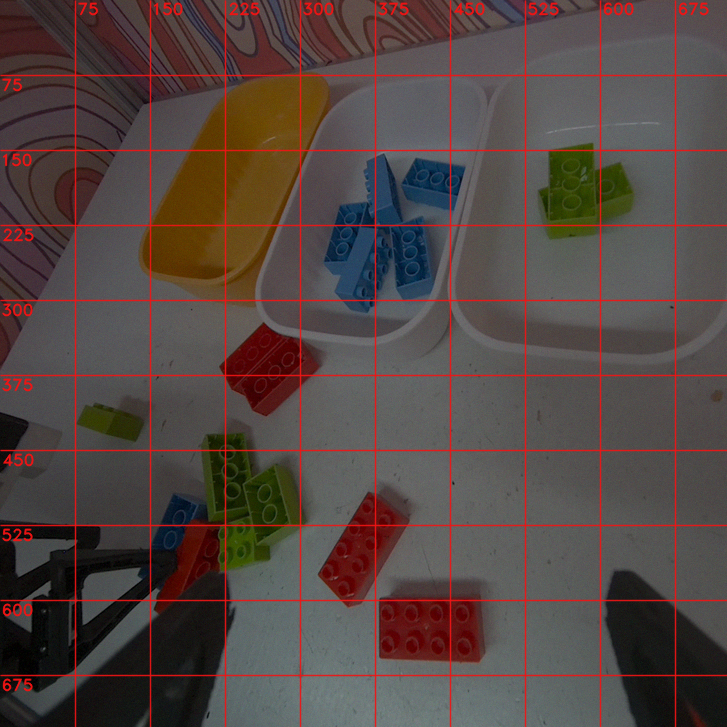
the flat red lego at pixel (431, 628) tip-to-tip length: 0.066 m
